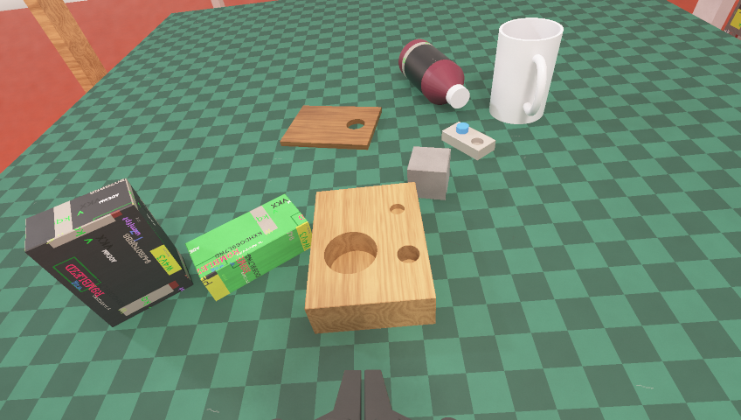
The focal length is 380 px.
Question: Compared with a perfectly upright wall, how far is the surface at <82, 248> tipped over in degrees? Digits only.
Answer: 0

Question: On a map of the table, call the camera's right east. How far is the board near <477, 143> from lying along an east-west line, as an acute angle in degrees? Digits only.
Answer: 53

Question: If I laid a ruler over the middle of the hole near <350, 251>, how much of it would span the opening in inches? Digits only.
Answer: 2

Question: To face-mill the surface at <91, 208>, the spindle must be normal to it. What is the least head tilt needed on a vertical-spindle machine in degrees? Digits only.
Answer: 0

